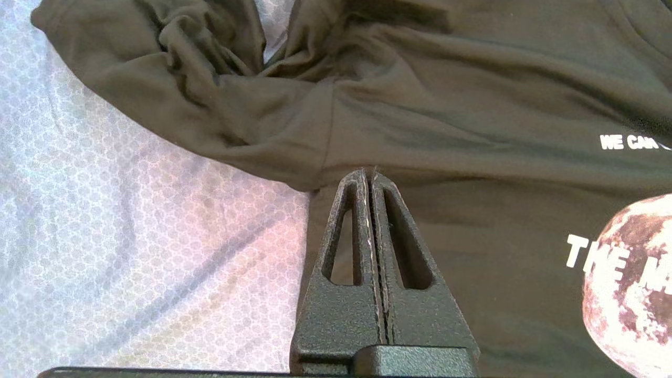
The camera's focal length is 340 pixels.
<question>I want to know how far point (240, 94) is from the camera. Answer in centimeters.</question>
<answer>19</answer>
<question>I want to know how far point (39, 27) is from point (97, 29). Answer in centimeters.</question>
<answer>4</answer>
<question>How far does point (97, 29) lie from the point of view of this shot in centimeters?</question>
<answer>20</answer>
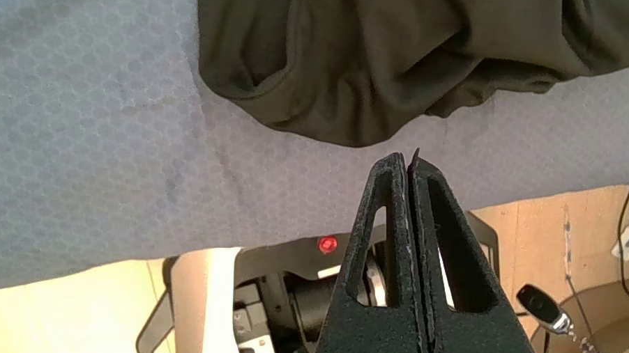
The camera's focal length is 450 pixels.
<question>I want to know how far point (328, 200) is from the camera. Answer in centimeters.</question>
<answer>29</answer>
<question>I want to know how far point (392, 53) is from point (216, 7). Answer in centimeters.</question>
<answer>9</answer>
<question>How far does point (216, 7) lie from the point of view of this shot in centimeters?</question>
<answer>23</answer>
